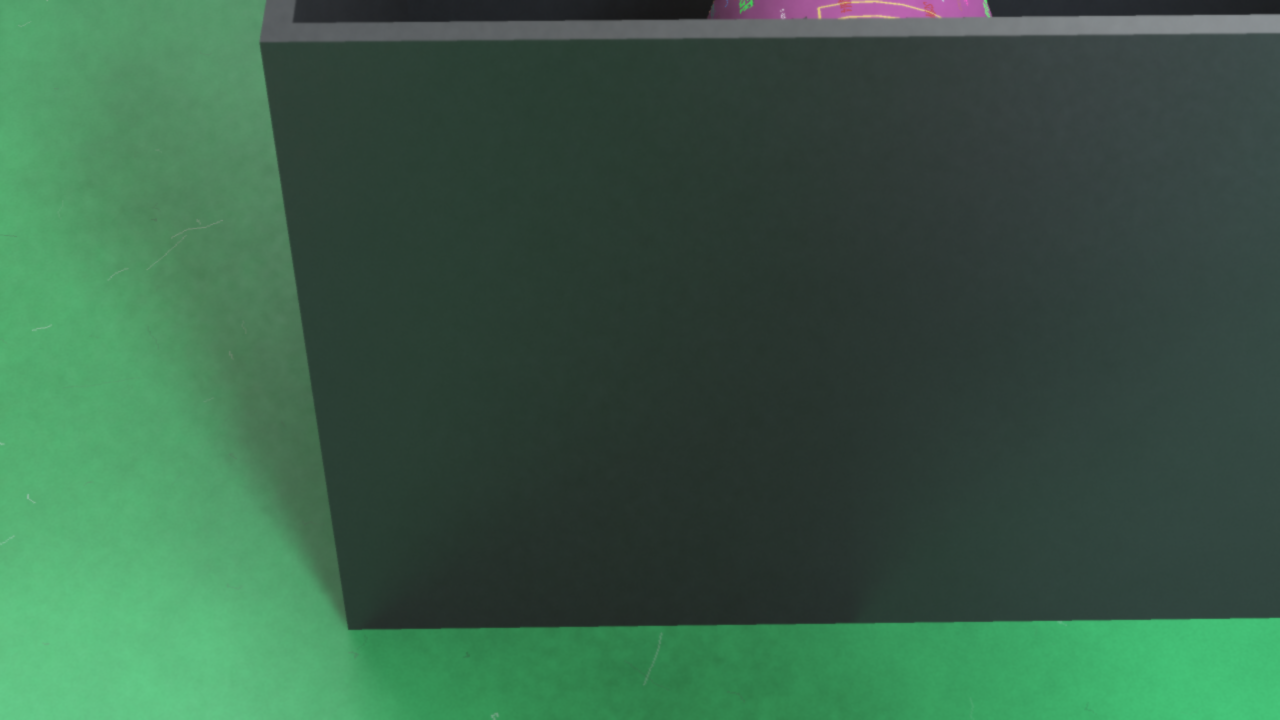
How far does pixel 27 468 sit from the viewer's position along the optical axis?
1.794 ft

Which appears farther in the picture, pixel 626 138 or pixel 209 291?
pixel 209 291

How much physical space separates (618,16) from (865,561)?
202mm

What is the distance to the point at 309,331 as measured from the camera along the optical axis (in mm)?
442

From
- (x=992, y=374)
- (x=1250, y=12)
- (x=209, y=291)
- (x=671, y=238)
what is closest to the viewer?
(x=671, y=238)

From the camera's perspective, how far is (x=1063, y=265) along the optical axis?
43.3cm

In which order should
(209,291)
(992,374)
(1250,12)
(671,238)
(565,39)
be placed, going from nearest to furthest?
(565,39) < (671,238) < (992,374) < (209,291) < (1250,12)

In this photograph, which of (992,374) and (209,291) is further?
(209,291)

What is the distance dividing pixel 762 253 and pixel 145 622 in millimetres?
181

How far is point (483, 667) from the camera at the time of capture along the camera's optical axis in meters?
0.506

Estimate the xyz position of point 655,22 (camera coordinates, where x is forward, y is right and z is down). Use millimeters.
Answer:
(395, 3, -60)

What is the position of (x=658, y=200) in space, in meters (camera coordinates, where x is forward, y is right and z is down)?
(0.419, 0.003, -0.030)

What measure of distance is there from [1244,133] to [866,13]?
12.4cm

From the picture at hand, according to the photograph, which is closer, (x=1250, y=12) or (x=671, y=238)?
(x=671, y=238)

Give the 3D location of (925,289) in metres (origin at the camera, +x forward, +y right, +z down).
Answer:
(0.437, 0.056, -0.014)

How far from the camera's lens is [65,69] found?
65.5 centimetres

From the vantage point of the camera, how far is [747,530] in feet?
1.606

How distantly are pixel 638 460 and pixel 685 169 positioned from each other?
82 millimetres

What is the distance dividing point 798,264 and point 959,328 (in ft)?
0.124

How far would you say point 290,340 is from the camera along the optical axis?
22.74 inches

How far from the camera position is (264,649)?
0.509 metres

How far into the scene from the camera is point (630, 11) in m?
0.628

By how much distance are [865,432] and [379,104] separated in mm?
130
